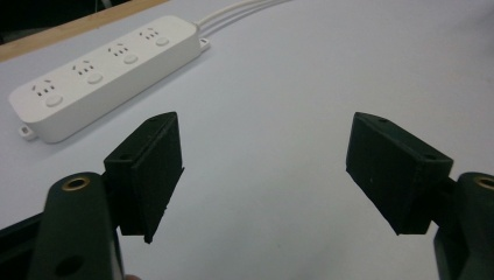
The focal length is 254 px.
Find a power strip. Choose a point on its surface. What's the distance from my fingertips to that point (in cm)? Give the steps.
Where the fingertips would meet: at (258, 129), depth: about 10.8 cm
Power strip: at (105, 70), depth: about 26.3 cm
Ahead = object depth - fingertip depth = 26.3 - 10.8 = 15.5 cm
Right of the fingertips: about -15.3 cm
Down from the fingertips: about -6.8 cm
Distance = sqrt(ahead^2 + right^2 + down^2) = sqrt(15.5^2 + (-15.3)^2 + (-6.8)^2) = 22.8 cm
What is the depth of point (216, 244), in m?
0.185
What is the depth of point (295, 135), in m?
0.241
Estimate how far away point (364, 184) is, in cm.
9.9
